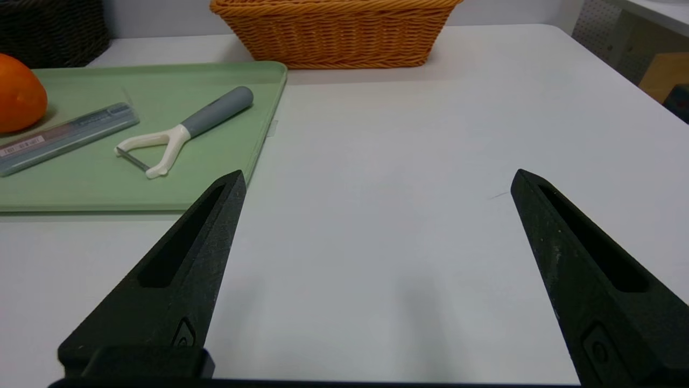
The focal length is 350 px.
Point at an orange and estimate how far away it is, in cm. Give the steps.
Position in the image: (22, 92)
Edges: (23, 64), (23, 128)
Apparent size = 128 − 64 = 64 px
Real size ≈ 6.4 cm
Depth = focal length × real size / apparent size = 350 × 6.4 / 64 = 35.0 cm
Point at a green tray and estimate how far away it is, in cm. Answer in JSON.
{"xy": [87, 181], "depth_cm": 30.1}
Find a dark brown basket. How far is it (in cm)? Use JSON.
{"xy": [54, 30], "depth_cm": 44.6}
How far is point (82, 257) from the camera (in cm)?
24.0
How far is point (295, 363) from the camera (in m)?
0.181
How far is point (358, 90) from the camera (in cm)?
41.0
